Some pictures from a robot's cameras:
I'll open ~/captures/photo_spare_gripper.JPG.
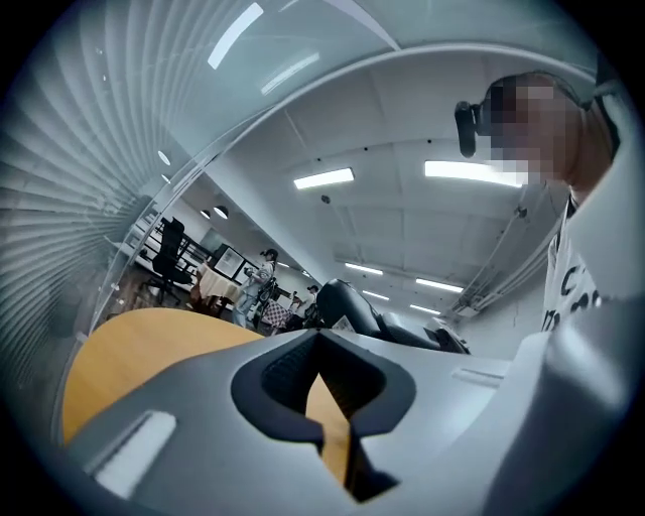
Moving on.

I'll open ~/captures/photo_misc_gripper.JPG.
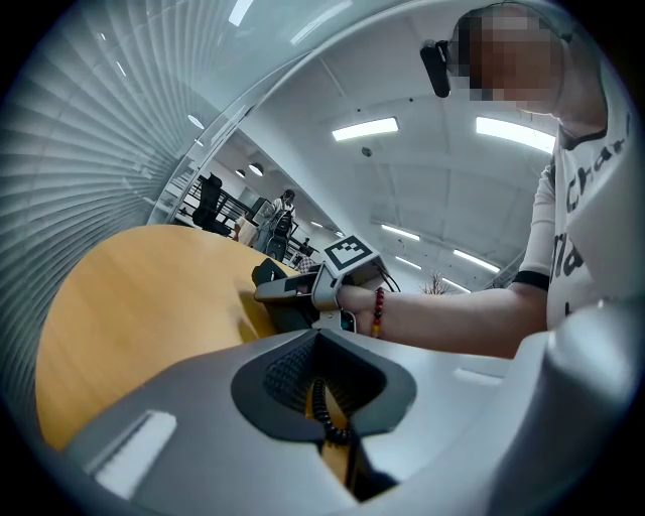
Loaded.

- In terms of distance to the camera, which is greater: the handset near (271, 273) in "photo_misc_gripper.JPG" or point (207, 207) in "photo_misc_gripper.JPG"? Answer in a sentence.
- Out of the handset near (271, 273) in "photo_misc_gripper.JPG" and point (207, 207) in "photo_misc_gripper.JPG", the one further from the camera is point (207, 207) in "photo_misc_gripper.JPG".
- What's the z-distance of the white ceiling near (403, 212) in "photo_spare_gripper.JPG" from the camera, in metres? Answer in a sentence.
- The depth at the white ceiling near (403, 212) in "photo_spare_gripper.JPG" is 3.07 meters.
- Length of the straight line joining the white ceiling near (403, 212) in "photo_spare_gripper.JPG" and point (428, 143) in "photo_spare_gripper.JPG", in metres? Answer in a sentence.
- The distance of the white ceiling near (403, 212) in "photo_spare_gripper.JPG" from point (428, 143) in "photo_spare_gripper.JPG" is about 1.58 meters.
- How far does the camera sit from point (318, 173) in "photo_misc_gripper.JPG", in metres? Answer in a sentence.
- Seen from the camera, point (318, 173) in "photo_misc_gripper.JPG" lies at a depth of 3.81 meters.
